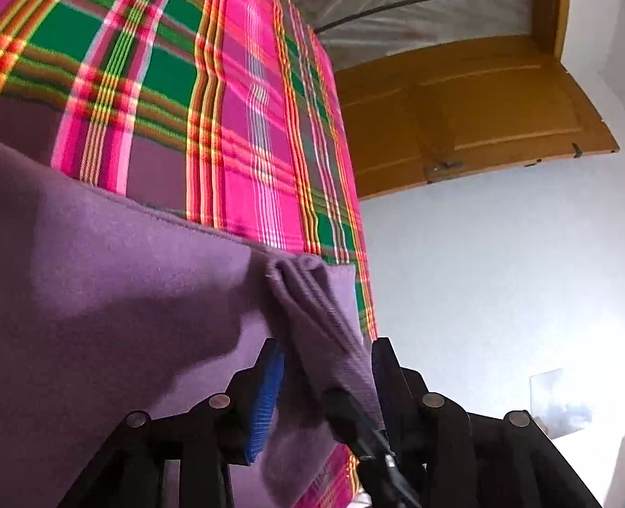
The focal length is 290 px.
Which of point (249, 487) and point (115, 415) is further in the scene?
point (249, 487)

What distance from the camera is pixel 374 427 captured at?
12.4cm

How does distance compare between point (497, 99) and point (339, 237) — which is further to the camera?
point (497, 99)

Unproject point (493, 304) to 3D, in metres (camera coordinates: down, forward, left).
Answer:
(0.233, 1.173, -0.863)

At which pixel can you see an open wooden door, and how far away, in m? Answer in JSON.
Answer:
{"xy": [473, 108], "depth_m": 1.212}

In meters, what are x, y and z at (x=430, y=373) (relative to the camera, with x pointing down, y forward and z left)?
(0.594, 1.266, -0.582)

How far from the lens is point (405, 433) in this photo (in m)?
0.07

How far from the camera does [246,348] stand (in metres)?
0.13

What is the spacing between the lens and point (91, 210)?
70 mm

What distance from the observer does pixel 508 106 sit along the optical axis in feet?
3.67

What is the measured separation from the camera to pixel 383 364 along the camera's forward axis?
0.10 m

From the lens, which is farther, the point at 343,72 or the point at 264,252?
the point at 343,72

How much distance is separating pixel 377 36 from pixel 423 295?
1.62m

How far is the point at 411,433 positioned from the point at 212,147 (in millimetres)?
176

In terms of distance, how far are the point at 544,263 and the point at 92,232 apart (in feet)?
5.10

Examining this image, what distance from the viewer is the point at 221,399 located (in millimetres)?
78

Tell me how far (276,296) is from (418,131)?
146.1 centimetres

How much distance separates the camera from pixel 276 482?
123 mm
